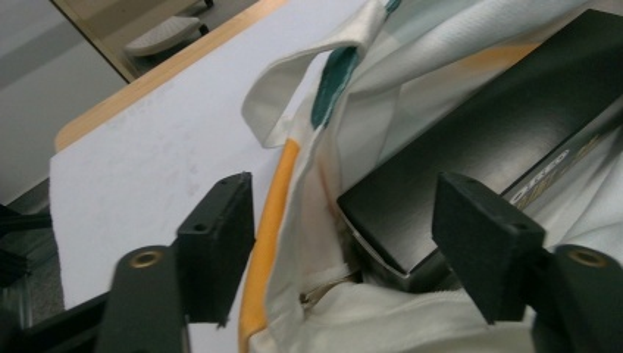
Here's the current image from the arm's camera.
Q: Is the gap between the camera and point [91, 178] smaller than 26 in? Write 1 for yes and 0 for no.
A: 1
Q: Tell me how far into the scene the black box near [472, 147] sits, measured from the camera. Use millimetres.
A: The black box near [472, 147] sits about 150 mm away.
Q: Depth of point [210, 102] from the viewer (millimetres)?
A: About 326 mm.
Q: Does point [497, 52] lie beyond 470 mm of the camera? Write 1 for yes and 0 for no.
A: 0
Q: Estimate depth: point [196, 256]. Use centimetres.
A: Close to 6.9 cm.
